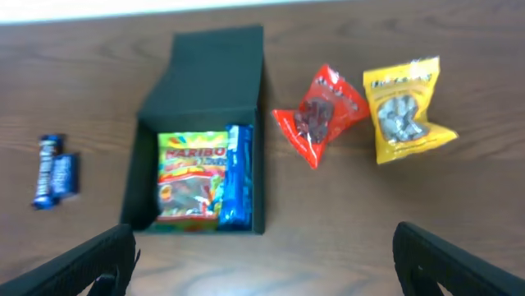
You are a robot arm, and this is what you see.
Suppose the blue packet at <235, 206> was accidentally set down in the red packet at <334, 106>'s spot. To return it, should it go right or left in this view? left
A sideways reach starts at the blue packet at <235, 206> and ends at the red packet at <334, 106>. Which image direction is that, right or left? right
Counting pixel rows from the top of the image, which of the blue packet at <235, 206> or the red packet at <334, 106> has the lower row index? the red packet
